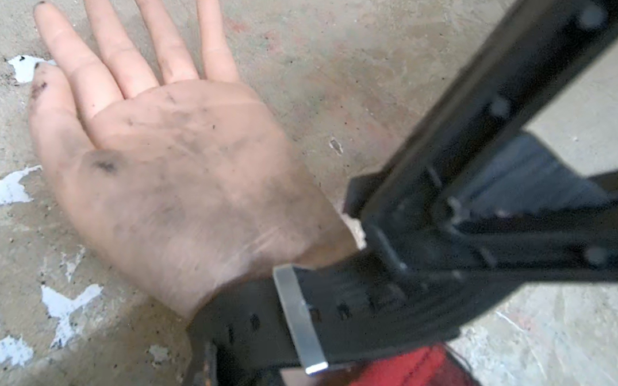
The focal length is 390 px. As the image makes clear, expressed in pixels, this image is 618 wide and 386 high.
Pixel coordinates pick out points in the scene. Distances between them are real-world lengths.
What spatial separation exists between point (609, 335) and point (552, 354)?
3.2 centimetres

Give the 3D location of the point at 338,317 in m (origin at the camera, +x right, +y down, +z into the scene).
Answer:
(0.005, 0.024, 0.088)

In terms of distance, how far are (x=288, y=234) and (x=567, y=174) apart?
66mm

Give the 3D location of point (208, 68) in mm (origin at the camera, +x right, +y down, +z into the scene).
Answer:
(-51, -59, 183)

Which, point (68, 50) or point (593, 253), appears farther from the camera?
point (68, 50)

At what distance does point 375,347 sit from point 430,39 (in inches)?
9.93

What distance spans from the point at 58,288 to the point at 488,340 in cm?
17.4

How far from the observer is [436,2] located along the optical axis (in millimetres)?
319

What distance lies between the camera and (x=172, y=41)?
0.175 metres

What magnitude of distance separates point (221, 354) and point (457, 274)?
53 mm

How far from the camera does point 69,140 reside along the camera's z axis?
0.367 feet

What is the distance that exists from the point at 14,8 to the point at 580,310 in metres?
0.333

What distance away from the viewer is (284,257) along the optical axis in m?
0.112

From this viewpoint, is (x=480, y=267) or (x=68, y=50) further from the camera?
(x=68, y=50)

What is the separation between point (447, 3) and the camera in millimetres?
322

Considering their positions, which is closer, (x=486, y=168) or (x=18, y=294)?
(x=486, y=168)

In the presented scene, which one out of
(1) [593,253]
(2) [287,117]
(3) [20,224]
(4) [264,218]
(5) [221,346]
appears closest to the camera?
(1) [593,253]

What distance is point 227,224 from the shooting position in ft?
0.364

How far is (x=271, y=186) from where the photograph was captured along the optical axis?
0.410 ft

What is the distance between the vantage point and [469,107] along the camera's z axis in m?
0.066

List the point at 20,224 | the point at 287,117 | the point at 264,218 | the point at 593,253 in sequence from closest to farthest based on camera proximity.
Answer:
the point at 593,253
the point at 264,218
the point at 20,224
the point at 287,117

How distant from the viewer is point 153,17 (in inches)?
7.04

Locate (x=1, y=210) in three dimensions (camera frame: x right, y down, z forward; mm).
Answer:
(-129, 8, 143)
